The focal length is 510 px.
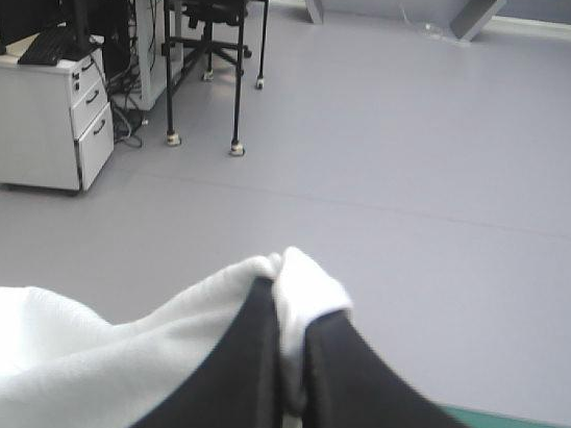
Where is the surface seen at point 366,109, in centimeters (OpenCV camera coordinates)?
(50.5, -65.2, 318.7)

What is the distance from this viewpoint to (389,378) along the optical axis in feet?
0.26

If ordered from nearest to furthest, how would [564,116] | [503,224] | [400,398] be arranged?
[400,398] < [503,224] < [564,116]

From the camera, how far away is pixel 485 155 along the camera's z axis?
2.83 metres

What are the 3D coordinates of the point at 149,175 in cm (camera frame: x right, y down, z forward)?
(-63.8, -18.1, 240.2)

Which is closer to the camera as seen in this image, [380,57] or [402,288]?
[402,288]

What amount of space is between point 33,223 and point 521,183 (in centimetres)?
227.0

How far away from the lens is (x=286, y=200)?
231.0 centimetres

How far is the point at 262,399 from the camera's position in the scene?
0.07 metres

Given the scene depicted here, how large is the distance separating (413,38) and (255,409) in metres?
4.85

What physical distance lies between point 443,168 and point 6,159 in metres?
2.06

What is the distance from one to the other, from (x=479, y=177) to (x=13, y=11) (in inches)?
87.24

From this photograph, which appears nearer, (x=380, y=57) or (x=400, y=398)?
(x=400, y=398)

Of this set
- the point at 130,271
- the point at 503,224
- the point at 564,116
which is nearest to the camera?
the point at 130,271

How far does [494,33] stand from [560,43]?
0.59 metres

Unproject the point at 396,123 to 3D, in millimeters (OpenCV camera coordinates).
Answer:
(667, -545, 3073)

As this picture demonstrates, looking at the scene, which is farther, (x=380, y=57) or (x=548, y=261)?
(x=380, y=57)

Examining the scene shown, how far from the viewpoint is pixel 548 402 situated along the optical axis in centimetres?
157.7

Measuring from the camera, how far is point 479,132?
307.0cm

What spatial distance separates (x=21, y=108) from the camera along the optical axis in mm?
2030

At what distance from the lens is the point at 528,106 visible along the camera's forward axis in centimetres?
345.5

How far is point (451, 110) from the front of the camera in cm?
328.6

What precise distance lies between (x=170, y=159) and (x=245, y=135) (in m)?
0.46
